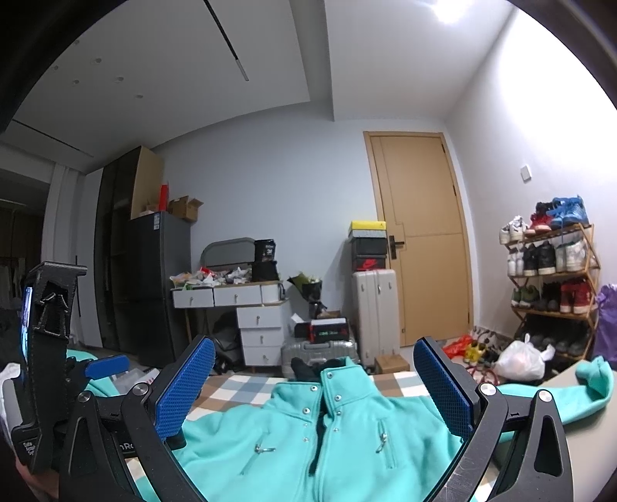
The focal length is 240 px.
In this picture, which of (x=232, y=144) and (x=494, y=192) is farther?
(x=232, y=144)

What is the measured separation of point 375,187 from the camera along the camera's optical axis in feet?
6.542

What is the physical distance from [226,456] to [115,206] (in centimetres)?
262.1

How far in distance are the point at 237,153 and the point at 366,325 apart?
1.962m

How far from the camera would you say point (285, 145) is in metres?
2.068

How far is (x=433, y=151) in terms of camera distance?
195.9 cm

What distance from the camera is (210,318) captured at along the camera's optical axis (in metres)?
1.932

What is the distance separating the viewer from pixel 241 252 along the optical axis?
1949 mm

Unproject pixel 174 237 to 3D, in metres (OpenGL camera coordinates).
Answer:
(-1.224, 0.265, -1.825)

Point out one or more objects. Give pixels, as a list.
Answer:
- pale tabletop (586, 428)

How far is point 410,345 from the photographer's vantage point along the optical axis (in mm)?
1924

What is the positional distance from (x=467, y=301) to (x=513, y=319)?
2.011 ft

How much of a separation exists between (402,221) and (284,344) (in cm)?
139.8

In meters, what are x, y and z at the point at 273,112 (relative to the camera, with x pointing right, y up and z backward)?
(-0.425, 1.612, -2.094)

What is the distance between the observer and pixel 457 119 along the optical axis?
1674 millimetres

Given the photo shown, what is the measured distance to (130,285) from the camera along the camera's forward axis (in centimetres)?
169.2

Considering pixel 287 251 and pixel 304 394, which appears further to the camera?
pixel 287 251
